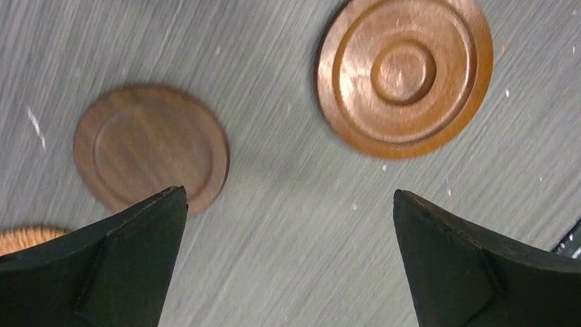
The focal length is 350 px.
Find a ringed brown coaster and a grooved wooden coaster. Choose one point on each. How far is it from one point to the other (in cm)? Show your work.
Ringed brown coaster: pixel (404, 71), depth ≈ 21.3 cm
Grooved wooden coaster: pixel (14, 240), depth ≈ 22.0 cm
Difference across the image ≈ 26.4 cm
Depth difference = 22.0 - 21.3 = 0.7 cm
Distance = sqrt(difference across the image^2 + depth difference^2) = sqrt(26.4^2 + 0.7^2) = 26.4 cm
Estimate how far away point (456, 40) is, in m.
0.209
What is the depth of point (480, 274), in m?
0.080
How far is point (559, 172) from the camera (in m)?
0.261
